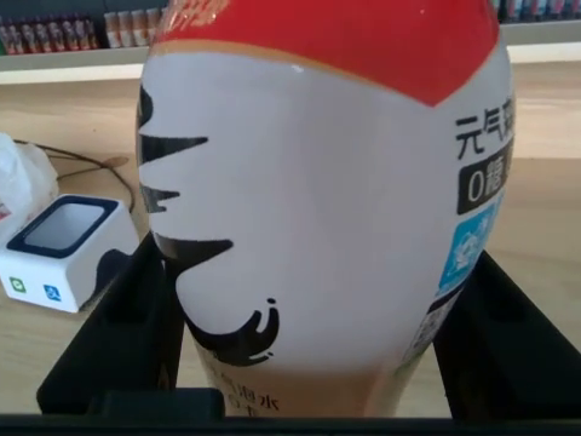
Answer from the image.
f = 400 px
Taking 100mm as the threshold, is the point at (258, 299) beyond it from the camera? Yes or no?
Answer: no
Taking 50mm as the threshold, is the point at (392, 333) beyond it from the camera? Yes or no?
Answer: yes
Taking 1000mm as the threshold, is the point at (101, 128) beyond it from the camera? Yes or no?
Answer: no
